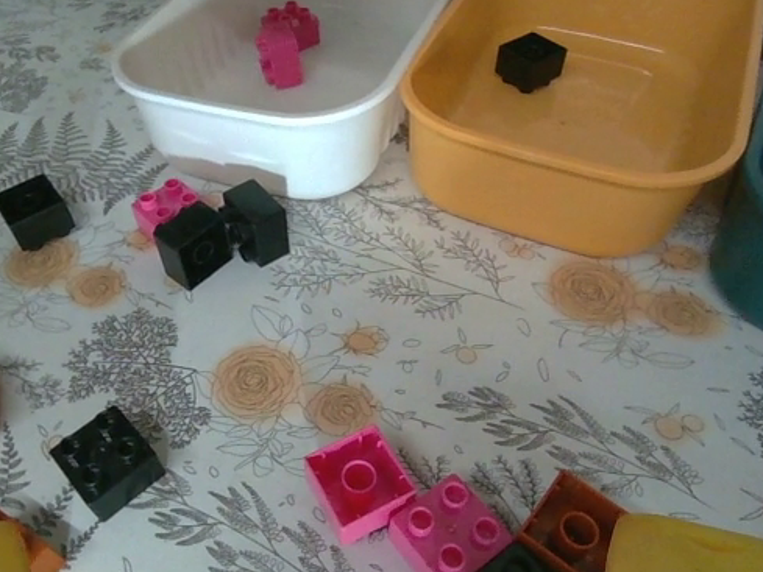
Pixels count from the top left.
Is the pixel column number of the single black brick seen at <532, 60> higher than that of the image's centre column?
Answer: Yes
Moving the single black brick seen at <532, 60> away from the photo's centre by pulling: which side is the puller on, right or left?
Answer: Right
